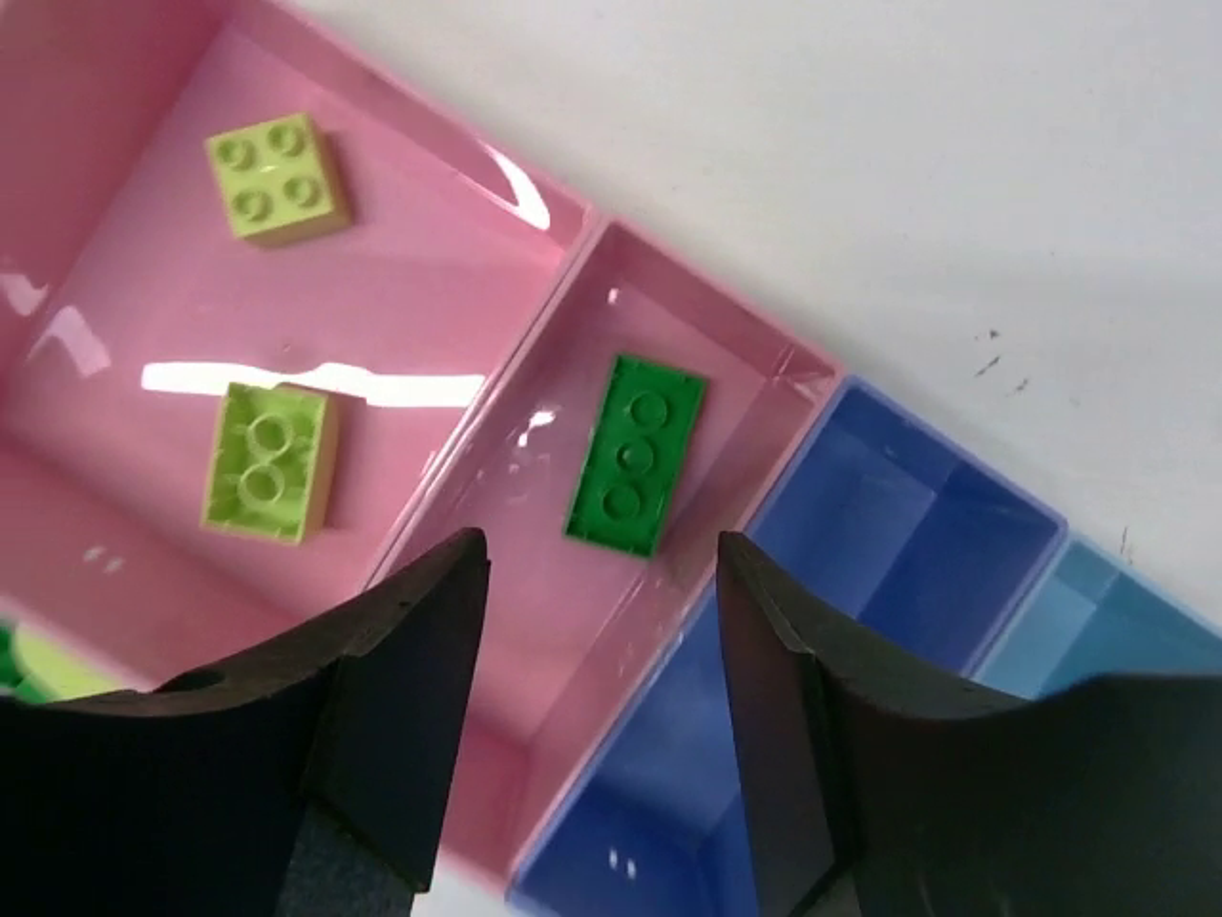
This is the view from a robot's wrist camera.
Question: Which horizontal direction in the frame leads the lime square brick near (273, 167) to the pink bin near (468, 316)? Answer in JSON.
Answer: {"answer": "right"}

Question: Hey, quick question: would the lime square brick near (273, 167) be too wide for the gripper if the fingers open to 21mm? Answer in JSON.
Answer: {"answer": true}

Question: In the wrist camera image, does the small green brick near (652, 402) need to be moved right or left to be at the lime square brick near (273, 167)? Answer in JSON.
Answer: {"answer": "left"}

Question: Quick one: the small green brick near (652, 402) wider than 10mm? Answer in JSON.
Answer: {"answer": true}

